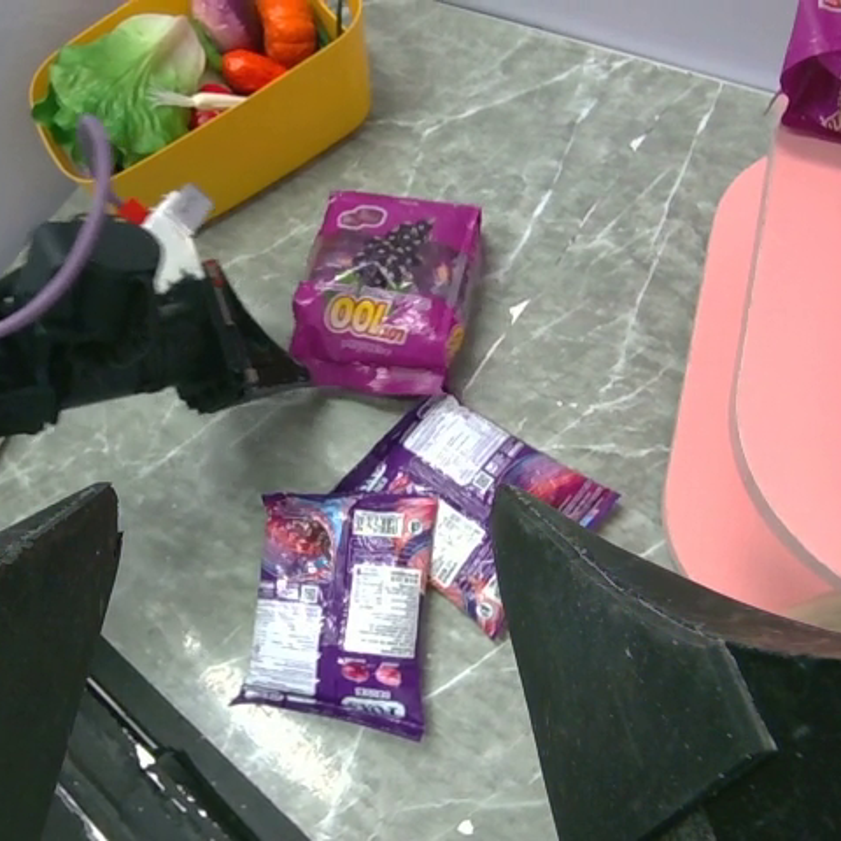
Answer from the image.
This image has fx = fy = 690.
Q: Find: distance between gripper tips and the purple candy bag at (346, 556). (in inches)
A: Something like 14.1 in.
